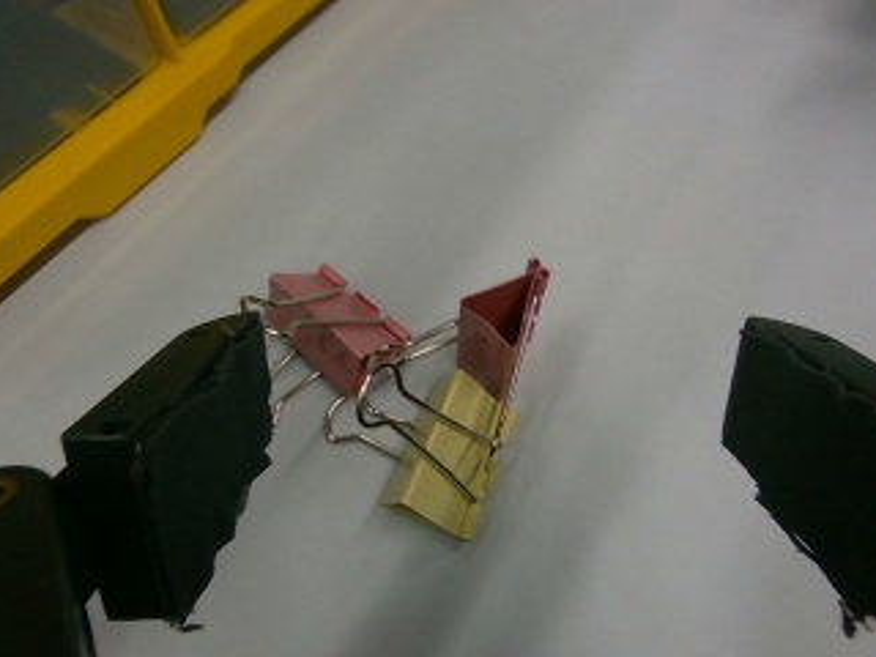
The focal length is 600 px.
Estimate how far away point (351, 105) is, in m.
0.25
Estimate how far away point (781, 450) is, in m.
0.09
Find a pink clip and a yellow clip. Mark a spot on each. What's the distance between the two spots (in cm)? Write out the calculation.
Pink clip: pixel (335, 324), depth ≈ 18.1 cm
Yellow clip: pixel (420, 494), depth ≈ 16.0 cm
Gap across the image ≈ 5.3 cm
Depth gap = 18.1 - 16.0 = 2.1 cm
Distance = √(gap across the image² + depth gap²) = √(5.3² + 2.1²) = 5.7 cm
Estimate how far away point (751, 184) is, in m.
0.23
